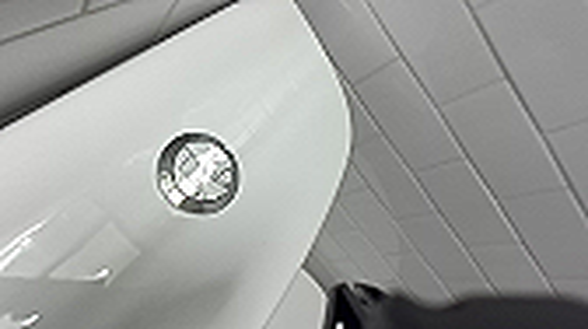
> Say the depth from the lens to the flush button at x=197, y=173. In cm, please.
21.5 centimetres from the camera.
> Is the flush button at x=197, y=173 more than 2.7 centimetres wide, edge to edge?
yes
